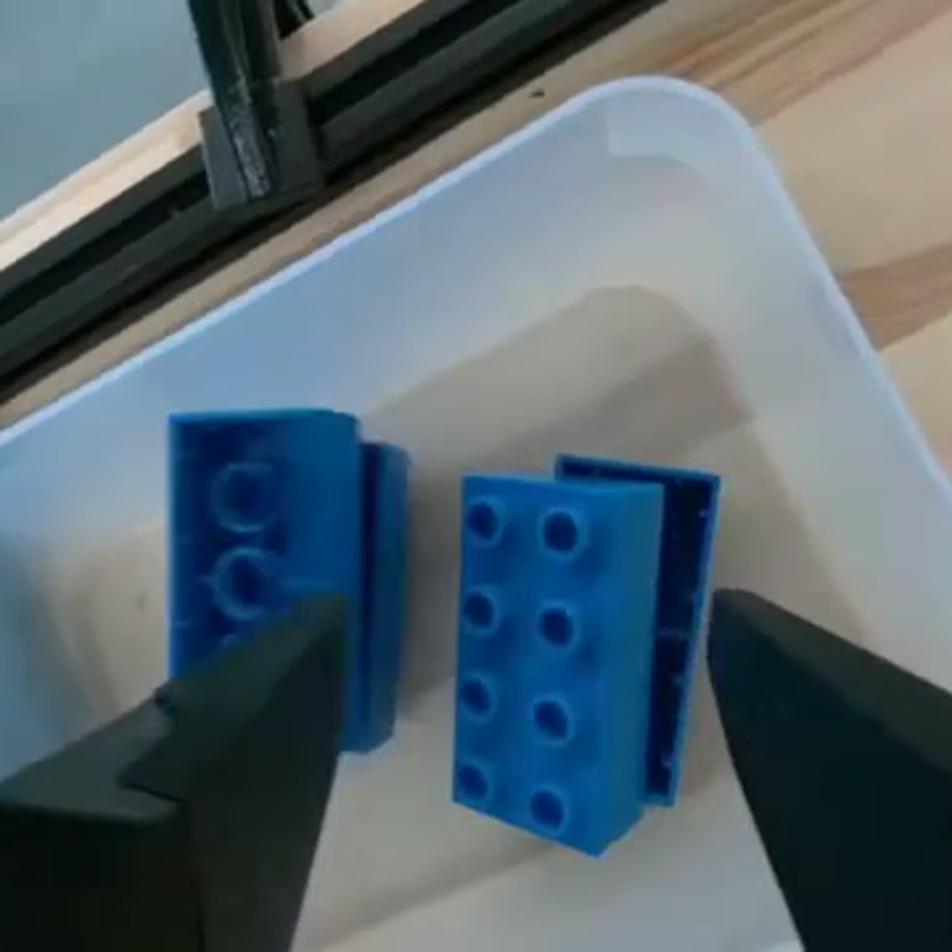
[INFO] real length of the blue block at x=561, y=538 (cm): 6
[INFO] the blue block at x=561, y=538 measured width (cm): 3
